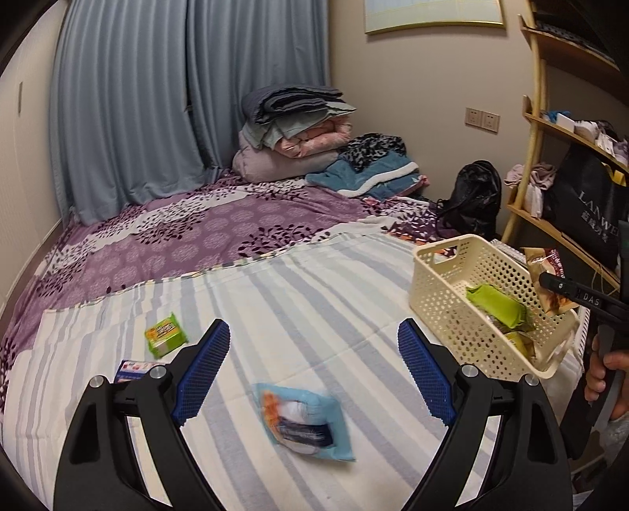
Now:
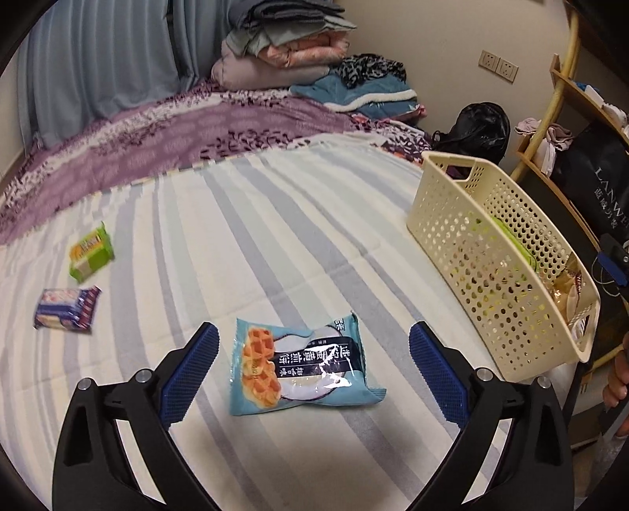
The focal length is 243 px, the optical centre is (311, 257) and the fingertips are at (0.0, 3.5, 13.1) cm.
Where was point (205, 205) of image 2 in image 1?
[256, 303]
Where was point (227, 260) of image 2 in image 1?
[279, 344]
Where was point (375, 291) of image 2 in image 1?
[386, 356]
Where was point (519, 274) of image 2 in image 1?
[490, 334]
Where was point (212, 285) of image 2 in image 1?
[271, 362]
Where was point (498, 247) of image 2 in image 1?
[475, 315]
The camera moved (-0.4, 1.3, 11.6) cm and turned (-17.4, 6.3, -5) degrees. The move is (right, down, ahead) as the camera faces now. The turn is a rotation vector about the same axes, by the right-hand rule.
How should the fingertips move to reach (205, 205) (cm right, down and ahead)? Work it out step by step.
Match in image 1: (256, 303)
Lens distortion: too large to triangulate
Depth by eye ≈ 31.1 cm
Right of the camera ≈ -14.9 cm
Down from the camera ≈ -7.3 cm
From the fingertips = (right, down, depth) - fingertips = (-14.9, -7.3, 31.1) - (0.0, 3.5, 13.1) = (-14.9, -10.8, 18.0) cm
Between the fingers? no
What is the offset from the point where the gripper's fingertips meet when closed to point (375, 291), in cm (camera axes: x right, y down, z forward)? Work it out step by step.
Match in image 1: (386, 356)
Lens distortion: too large to triangulate
Depth by eye ≈ 23.8 cm
Right of the camera = (x - centre x) * depth / focal length = (375 - 311) * 23.8 / 243 = 6.3 cm
Down from the camera = (y - centre y) * depth / focal length = (291 - 257) * 23.8 / 243 = 3.3 cm
From the fingertips = (right, down, depth) - fingertips = (6.3, 3.3, 23.8) - (0.0, 3.5, 13.1) = (6.3, -0.2, 10.7) cm
Between the fingers? no
